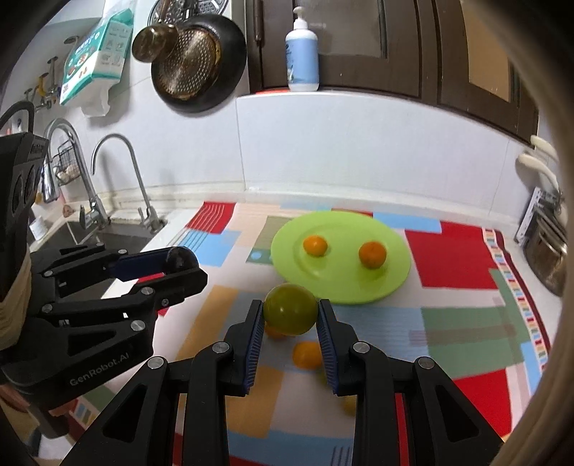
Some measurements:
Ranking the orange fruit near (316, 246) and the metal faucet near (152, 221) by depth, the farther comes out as the metal faucet.
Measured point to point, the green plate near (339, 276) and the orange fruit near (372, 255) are 57 millimeters apart.
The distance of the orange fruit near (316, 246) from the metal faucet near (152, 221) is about 390 millimeters.
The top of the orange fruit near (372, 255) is 39 millimeters above the work surface.
